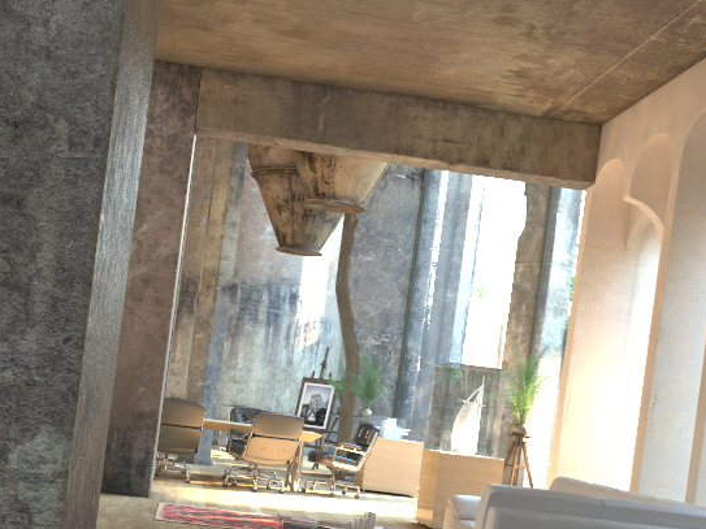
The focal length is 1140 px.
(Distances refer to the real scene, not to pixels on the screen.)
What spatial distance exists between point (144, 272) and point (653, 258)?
21406mm

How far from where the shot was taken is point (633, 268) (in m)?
10.8

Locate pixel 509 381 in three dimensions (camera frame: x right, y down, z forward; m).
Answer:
(8.03, 6.06, 59.31)

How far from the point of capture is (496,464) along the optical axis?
10.3 metres

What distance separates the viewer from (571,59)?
913 centimetres

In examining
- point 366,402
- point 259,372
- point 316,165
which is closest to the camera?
point 316,165

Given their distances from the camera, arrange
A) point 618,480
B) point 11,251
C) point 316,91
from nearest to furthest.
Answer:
point 11,251 → point 316,91 → point 618,480

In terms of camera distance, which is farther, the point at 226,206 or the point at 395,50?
the point at 226,206

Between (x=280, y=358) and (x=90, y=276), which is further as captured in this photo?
(x=280, y=358)

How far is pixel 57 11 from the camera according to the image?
2.52 metres

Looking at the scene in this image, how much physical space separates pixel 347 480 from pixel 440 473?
21.3ft

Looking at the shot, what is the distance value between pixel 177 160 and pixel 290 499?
3788mm

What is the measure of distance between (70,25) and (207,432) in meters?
13.9

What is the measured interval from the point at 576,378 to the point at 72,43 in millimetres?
8646

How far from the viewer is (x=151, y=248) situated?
10.1m

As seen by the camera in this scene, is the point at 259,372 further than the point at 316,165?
Yes

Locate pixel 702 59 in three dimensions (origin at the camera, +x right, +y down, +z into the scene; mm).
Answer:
(2534, -1464, 8824)

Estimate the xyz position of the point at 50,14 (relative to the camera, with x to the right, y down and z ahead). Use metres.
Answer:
(-0.65, -0.53, 2.52)

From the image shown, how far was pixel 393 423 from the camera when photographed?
90.6 feet

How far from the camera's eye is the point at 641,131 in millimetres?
9822

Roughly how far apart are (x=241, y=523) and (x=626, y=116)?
4.81 meters

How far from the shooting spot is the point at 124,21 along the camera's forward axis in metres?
2.55

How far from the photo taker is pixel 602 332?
10685 mm
